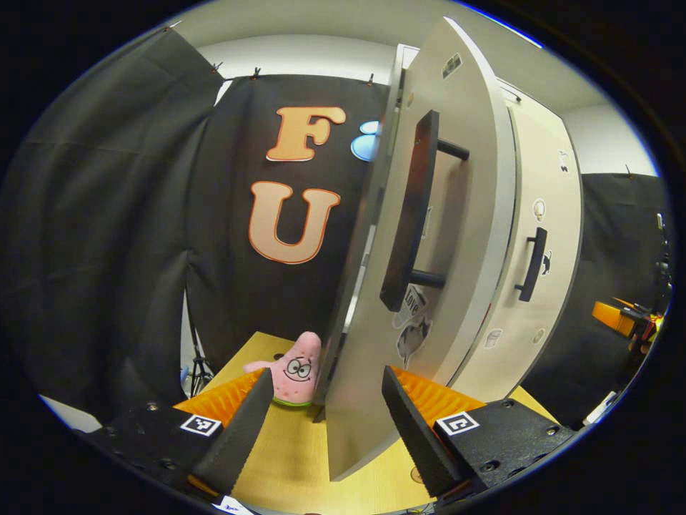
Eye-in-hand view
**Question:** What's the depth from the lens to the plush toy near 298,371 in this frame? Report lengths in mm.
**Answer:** Somewhere near 441mm.

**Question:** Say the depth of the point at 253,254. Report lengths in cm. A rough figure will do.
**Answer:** Its depth is about 80cm.

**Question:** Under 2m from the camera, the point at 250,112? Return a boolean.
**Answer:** true

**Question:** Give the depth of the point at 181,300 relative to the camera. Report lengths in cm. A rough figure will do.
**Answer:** Looks like 69cm.

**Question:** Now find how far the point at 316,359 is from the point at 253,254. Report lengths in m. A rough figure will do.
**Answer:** Straight line: 0.51m.

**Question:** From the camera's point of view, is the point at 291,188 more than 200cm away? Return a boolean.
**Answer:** false

